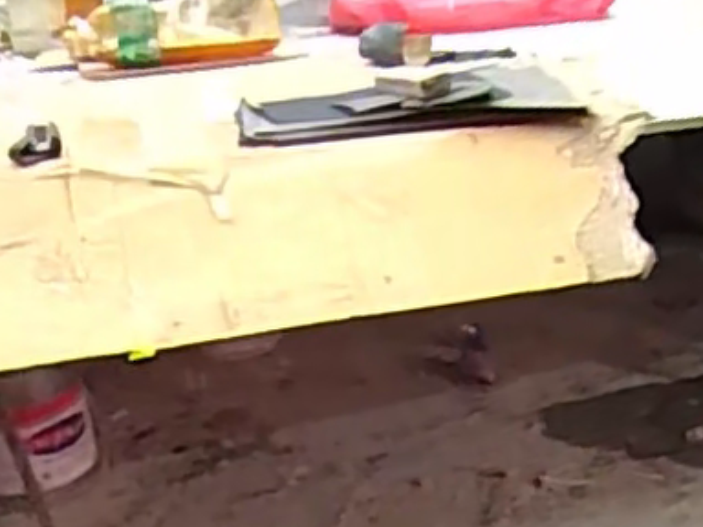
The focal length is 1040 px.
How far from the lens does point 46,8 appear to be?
165.5cm

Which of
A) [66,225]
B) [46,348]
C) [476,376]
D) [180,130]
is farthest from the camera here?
[476,376]

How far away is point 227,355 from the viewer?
1813 millimetres

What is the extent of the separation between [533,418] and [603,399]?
131mm

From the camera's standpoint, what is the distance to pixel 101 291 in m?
0.727

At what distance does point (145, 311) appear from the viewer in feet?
2.330

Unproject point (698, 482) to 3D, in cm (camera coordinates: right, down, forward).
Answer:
(46.5, 29.3, 134.2)

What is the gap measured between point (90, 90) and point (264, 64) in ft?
0.873

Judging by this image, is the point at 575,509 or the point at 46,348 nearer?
the point at 46,348

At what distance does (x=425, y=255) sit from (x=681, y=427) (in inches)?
34.21

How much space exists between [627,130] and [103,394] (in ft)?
3.701

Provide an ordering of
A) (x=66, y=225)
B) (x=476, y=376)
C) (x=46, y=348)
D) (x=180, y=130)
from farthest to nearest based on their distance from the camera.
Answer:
(x=476, y=376) → (x=180, y=130) → (x=66, y=225) → (x=46, y=348)

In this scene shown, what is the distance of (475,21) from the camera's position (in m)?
1.606

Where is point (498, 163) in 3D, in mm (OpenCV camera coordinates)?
(121, -81, 848)

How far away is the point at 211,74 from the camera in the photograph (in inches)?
56.78

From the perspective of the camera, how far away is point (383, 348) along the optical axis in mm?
1794

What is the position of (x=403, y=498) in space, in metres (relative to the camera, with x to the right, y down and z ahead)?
(0.070, 0.316, 1.374)

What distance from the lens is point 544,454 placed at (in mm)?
1443

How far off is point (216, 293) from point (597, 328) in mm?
1168

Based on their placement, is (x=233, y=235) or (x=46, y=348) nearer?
(x=46, y=348)

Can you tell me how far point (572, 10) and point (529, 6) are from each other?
73 millimetres

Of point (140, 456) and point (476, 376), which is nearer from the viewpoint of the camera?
point (140, 456)

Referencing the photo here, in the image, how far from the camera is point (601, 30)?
5.424 ft
